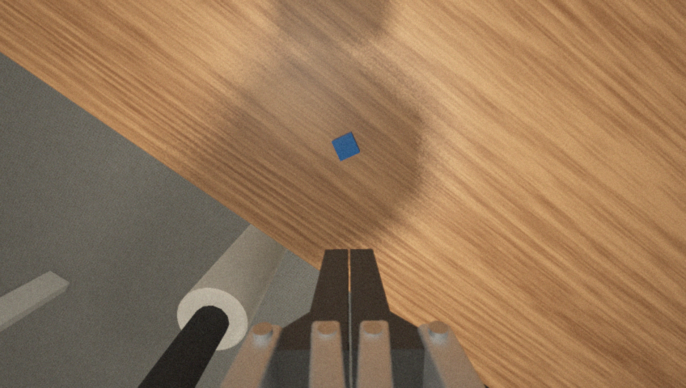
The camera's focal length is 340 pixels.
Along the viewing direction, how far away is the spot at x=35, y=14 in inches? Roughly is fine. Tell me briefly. Roughly 14 inches from the viewpoint.
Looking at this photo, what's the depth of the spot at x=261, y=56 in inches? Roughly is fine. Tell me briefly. About 14 inches from the camera.
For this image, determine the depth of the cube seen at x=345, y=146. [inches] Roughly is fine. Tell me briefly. Roughly 14 inches from the viewpoint.
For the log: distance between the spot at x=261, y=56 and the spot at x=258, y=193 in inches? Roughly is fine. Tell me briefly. 6 inches or so.
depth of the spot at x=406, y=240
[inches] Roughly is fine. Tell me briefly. 16 inches.
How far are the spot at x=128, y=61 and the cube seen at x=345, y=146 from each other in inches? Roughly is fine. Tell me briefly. It comes to 10 inches.
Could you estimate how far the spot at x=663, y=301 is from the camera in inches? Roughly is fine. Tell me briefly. The spot at x=663, y=301 sits about 16 inches away.
